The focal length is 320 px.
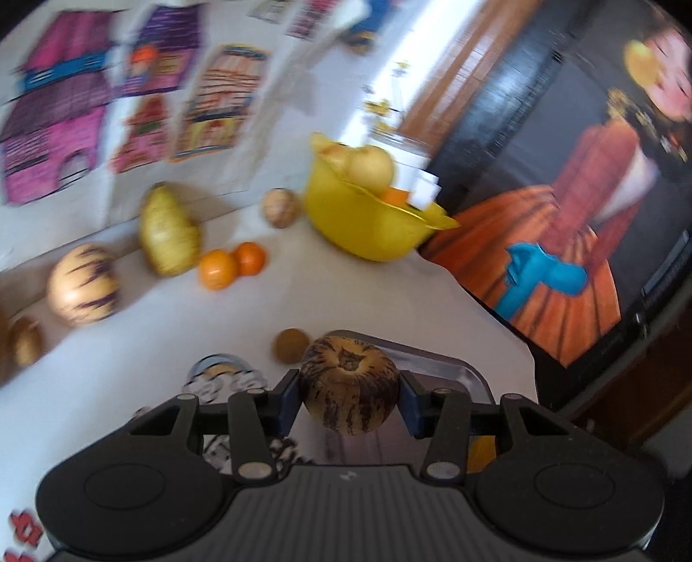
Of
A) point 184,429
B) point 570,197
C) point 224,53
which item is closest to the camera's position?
point 184,429

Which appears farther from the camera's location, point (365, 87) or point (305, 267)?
point (365, 87)

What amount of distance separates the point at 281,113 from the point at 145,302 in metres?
0.231

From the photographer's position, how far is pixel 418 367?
0.300 m

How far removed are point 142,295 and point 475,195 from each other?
678mm

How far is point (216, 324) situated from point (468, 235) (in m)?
0.644

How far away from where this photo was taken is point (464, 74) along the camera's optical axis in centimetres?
36.9

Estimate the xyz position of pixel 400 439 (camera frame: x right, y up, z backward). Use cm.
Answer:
(4.1, -10.9, -23.2)

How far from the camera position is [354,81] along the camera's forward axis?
1.180 ft

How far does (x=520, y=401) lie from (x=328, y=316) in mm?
224

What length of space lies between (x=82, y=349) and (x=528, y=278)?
847mm

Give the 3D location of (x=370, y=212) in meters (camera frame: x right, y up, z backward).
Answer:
(0.023, 0.093, -0.330)

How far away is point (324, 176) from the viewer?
34.3 centimetres

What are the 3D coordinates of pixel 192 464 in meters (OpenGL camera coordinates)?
(-0.034, -0.035, -0.057)

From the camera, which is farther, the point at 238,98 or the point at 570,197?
the point at 570,197

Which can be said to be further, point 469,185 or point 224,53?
point 469,185

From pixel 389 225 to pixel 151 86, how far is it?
267 millimetres

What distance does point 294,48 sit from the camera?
0.705ft

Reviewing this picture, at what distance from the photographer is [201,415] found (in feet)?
0.288

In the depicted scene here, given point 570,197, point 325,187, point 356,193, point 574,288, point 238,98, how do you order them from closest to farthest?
1. point 238,98
2. point 356,193
3. point 325,187
4. point 570,197
5. point 574,288

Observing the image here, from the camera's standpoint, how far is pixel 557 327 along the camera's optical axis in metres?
0.758

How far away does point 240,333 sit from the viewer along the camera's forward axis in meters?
0.231

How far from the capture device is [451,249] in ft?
2.439
